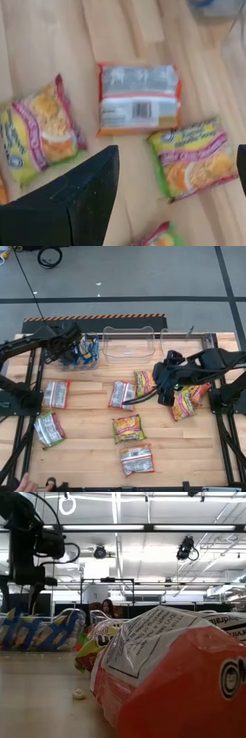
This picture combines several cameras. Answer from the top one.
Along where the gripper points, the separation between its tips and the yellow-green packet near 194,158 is 229 mm.
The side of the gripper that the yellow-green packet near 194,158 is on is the right.
